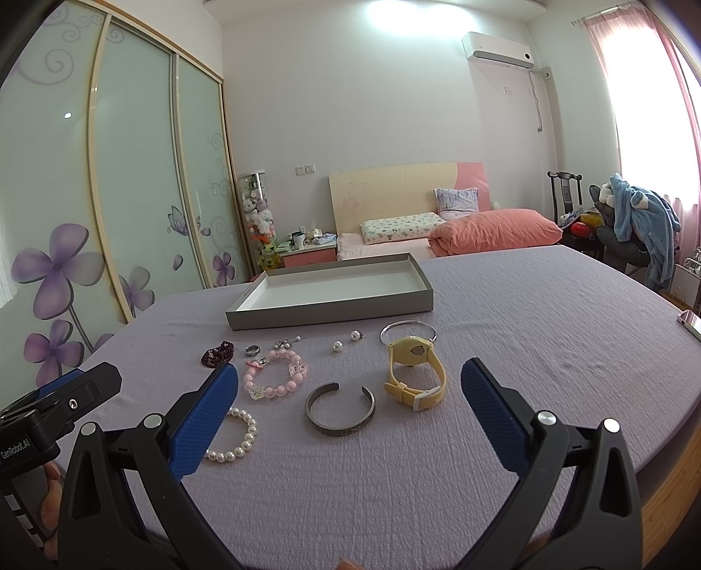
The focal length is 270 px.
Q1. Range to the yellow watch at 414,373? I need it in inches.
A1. 10.6

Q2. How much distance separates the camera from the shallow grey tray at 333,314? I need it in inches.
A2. 15.3

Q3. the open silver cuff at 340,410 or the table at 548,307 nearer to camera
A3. open silver cuff

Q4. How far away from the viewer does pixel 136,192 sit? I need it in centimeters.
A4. 101.7

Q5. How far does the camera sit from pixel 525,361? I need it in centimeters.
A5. 24.4

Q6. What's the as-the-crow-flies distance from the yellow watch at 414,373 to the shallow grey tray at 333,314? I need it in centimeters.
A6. 16.0

